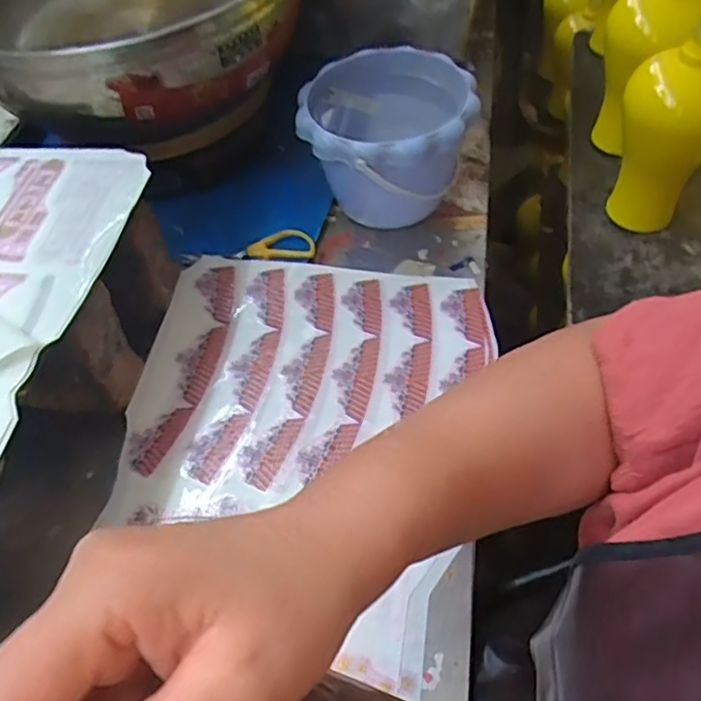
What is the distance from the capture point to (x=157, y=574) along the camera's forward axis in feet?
0.56

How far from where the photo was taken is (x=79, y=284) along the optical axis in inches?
16.63

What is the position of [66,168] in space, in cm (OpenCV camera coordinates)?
(-21.8, -14.0, 49.0)

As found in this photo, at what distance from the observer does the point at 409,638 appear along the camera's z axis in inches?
15.73

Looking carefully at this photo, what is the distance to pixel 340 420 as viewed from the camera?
494mm

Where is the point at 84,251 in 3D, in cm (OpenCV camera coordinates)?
(-18.2, -6.8, 43.7)

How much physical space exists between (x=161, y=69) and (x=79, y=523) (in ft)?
1.15

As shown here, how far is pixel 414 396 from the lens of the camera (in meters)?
0.50

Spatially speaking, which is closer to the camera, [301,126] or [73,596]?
[73,596]

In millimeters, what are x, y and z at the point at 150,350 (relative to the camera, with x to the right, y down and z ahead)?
(-168, 0, 536)

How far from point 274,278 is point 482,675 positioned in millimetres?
356

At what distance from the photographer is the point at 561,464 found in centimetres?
31.1

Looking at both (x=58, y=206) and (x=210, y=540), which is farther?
(x=58, y=206)

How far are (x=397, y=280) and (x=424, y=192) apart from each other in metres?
0.08

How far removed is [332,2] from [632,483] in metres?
0.61

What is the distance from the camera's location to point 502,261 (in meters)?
1.19

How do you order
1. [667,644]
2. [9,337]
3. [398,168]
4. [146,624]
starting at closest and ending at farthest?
[146,624] < [667,644] < [9,337] < [398,168]

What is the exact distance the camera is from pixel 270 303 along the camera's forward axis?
566 mm

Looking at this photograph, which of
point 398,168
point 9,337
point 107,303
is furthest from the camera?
point 398,168

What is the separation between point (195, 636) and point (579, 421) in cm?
20.7

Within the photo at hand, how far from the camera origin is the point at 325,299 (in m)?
0.57

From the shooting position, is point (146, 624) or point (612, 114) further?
point (612, 114)

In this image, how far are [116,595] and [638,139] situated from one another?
56.7 cm
